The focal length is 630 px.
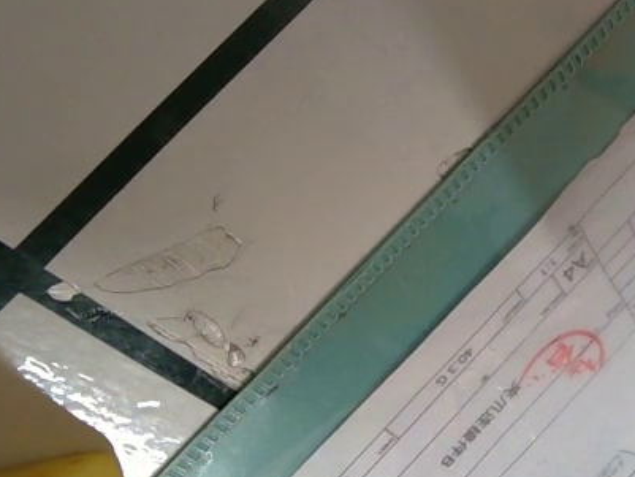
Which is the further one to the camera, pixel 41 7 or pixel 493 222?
pixel 493 222

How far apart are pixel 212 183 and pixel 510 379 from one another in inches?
2.93

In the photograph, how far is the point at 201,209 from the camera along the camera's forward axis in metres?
0.083

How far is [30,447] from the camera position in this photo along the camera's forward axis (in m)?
0.087

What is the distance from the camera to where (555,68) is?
0.097 meters

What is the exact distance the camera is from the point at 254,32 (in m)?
0.077

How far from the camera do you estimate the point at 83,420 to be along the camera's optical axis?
0.290 feet

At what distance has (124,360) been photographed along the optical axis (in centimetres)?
8.7

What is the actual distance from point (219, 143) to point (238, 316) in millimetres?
26

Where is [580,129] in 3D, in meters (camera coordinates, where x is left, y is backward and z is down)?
(-0.045, -0.104, -0.019)

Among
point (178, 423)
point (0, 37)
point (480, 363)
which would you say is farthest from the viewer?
point (480, 363)

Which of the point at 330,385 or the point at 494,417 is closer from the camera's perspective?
the point at 330,385

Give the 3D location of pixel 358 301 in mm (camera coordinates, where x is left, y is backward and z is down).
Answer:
(-7, -99, 10)

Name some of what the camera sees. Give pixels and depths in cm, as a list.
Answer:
- bare worktop (195, 59): 7.6 cm

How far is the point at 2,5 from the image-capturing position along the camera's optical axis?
6.6 centimetres

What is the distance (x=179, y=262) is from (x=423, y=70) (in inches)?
1.68

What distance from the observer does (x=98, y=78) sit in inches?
2.85
